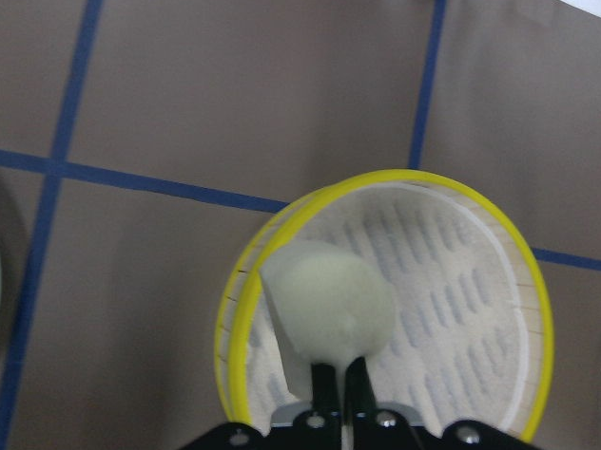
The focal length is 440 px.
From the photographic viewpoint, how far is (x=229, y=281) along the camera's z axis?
0.942 ft

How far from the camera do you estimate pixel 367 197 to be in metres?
0.263

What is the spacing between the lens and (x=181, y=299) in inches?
11.09

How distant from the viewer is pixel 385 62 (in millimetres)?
337

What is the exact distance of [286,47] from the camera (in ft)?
1.025

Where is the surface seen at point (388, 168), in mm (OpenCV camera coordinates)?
(67, -43, 333)

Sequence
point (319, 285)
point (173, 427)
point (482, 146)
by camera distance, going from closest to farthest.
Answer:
point (319, 285), point (173, 427), point (482, 146)

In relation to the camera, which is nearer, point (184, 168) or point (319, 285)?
point (319, 285)

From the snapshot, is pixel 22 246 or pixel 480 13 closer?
pixel 22 246

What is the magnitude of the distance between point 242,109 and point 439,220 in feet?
0.494

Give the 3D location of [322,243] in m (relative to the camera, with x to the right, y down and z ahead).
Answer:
(0.009, 0.007, 0.172)

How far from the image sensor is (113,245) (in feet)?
0.889

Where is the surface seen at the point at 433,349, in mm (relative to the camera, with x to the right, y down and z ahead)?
(90, 85, 298)

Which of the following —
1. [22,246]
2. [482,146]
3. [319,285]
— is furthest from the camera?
[482,146]

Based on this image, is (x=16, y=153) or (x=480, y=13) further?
(x=480, y=13)

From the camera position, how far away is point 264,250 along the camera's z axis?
235 millimetres

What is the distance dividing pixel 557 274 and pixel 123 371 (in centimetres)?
35.2

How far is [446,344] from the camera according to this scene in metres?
0.299

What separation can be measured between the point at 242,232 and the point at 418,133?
159 millimetres

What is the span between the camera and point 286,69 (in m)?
0.312

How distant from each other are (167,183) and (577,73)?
376 millimetres

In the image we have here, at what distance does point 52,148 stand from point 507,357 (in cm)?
31.8

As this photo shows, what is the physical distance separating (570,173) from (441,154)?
135 mm
